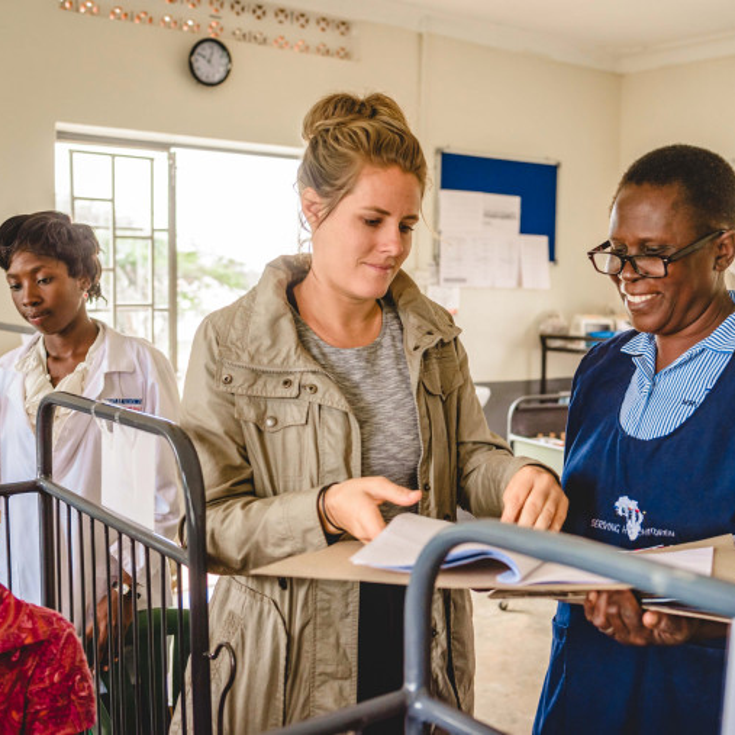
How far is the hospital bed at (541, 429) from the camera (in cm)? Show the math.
Edge pixels: (559, 392), (559, 476)
Real size: about 38.3 cm
Size in pixels = 476 - 392 = 84 px
Focal length: about 920 px
Distance from the camera = focal length * real size / size in pixels = 920 * 38.3 / 84 = 419.5 cm
